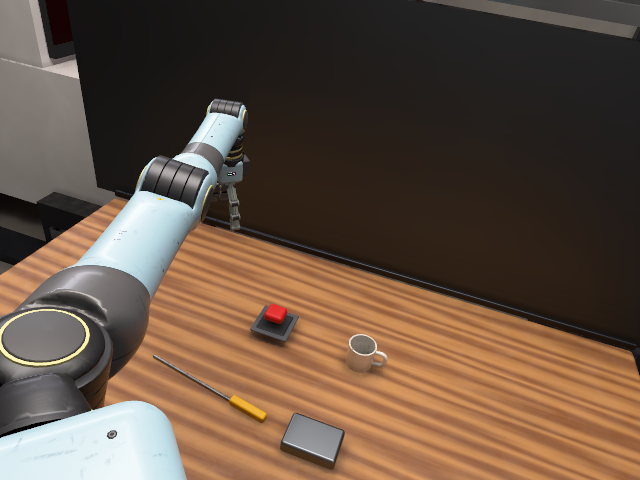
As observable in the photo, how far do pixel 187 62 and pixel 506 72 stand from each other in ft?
3.09

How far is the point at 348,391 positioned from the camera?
4.029 feet

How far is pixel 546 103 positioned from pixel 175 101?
1126 mm

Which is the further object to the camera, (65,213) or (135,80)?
(65,213)

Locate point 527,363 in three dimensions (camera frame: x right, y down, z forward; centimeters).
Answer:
(60.9, 36.2, 138.7)

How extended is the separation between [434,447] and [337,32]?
109.9 centimetres

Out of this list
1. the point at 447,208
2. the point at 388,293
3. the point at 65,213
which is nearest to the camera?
the point at 447,208

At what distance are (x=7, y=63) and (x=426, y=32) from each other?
7.039 feet

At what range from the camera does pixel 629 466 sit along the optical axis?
1.15 m

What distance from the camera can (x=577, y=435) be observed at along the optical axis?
1203mm

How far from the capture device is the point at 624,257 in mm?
1367

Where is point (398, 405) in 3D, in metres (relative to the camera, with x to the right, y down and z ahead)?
(0.201, 0.424, 1.211)

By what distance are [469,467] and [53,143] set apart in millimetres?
2480

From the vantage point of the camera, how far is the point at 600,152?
48.97 inches

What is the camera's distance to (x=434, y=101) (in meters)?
1.31

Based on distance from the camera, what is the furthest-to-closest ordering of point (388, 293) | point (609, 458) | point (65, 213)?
point (65, 213), point (388, 293), point (609, 458)

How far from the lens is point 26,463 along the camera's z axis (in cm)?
26.8

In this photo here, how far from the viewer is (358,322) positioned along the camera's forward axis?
144.1cm

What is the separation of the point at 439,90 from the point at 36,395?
121.2cm

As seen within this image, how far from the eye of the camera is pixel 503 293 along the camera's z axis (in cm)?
155.5

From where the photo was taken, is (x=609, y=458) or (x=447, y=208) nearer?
(x=609, y=458)

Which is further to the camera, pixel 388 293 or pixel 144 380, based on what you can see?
pixel 388 293

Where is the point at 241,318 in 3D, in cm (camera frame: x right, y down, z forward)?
(-23.1, 23.1, 139.5)
